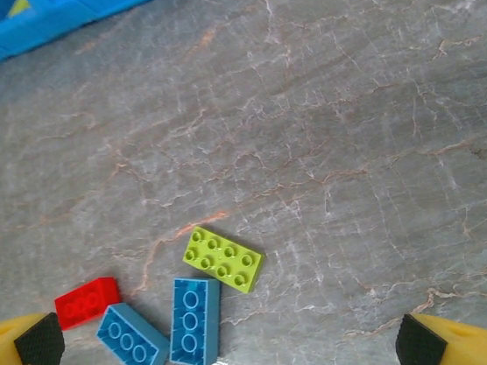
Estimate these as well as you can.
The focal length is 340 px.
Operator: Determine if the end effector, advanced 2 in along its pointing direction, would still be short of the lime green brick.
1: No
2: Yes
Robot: 2
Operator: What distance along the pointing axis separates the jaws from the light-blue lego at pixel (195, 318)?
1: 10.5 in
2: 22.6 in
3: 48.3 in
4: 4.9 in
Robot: 4
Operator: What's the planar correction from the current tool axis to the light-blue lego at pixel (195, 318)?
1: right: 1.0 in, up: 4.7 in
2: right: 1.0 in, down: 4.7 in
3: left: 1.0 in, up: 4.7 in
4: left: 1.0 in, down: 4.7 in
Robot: 4
